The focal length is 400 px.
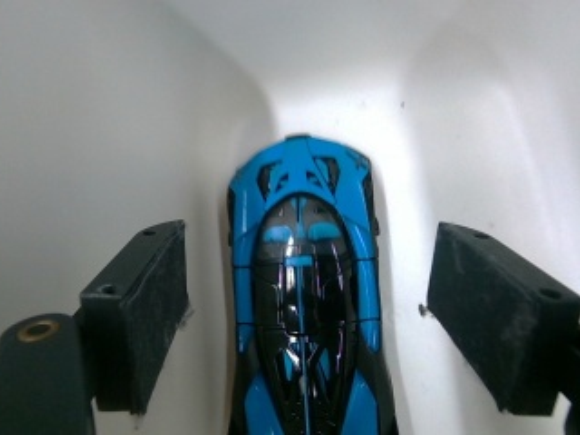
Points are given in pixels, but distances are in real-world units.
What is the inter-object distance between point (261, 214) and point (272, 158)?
27 mm

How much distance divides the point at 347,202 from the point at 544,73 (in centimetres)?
12.3

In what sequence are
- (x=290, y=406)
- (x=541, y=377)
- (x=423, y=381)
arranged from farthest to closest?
(x=423, y=381), (x=290, y=406), (x=541, y=377)

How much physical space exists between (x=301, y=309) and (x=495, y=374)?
3.55 inches

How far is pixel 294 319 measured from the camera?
0.525 feet

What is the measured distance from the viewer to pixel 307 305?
0.161 meters

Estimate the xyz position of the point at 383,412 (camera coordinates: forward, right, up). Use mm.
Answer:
(154, 36, -76)

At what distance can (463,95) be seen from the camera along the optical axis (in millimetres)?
205

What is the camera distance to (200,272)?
0.204 meters

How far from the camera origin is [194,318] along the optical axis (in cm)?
20.0

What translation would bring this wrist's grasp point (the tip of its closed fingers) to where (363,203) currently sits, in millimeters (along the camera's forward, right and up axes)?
(59, 28, 12)

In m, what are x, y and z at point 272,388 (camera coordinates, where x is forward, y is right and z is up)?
(0.158, -0.007, -0.069)

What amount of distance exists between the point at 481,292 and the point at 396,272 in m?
0.111

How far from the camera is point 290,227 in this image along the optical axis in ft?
0.555

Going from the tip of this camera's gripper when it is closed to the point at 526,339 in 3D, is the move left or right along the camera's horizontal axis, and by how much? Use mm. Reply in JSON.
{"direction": "right", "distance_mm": 38}

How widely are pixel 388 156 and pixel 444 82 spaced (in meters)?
0.049

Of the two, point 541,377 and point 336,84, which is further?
point 336,84

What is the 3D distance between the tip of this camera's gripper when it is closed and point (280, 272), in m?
0.055

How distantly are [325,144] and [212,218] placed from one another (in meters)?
0.072

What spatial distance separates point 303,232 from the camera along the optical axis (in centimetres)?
16.7

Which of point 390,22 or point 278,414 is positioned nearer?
point 278,414

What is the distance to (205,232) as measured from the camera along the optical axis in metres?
0.207

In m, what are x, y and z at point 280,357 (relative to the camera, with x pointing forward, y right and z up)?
(0.159, -0.004, -0.057)

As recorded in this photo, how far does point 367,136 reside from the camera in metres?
0.207

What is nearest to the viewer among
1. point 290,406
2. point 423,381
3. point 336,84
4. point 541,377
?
point 541,377

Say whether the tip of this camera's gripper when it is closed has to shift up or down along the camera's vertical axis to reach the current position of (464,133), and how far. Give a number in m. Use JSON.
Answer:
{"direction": "up", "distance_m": 0.049}

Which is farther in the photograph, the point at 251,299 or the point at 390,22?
the point at 390,22
